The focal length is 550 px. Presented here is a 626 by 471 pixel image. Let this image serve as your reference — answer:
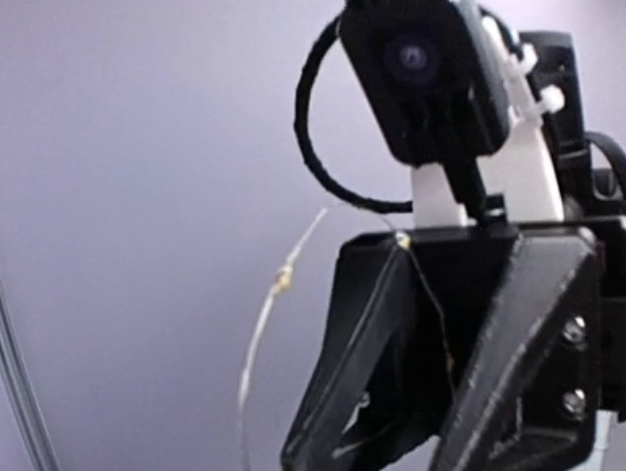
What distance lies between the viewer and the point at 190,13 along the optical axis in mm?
651

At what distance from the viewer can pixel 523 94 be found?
15.8cm

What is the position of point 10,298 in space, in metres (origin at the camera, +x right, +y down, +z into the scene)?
(-0.474, 0.094, 0.772)

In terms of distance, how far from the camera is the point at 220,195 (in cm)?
68.9

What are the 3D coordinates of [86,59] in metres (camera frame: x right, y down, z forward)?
(-0.301, -0.246, 0.682)

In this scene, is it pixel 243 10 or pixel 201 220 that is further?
pixel 201 220

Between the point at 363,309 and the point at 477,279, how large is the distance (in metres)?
0.035

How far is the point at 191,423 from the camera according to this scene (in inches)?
29.82

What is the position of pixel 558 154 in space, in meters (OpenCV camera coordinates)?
(0.102, -0.035, 0.213)

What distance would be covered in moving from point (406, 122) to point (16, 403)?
868 mm

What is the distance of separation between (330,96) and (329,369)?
540 millimetres

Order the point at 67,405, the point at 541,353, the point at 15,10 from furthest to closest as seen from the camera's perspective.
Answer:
the point at 67,405 > the point at 15,10 > the point at 541,353

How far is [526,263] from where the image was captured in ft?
0.431

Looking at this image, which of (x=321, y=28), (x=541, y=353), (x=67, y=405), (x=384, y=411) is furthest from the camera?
(x=67, y=405)

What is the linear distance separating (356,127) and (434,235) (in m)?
0.496

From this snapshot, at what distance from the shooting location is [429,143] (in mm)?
149

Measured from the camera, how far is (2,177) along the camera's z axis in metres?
0.735

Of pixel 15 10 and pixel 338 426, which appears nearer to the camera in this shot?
pixel 338 426

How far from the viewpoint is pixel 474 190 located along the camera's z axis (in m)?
0.157

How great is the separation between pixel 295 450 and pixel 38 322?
77.2 cm

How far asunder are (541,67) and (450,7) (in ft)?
0.319

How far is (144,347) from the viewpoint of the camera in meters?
0.747

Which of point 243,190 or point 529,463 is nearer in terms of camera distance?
point 529,463
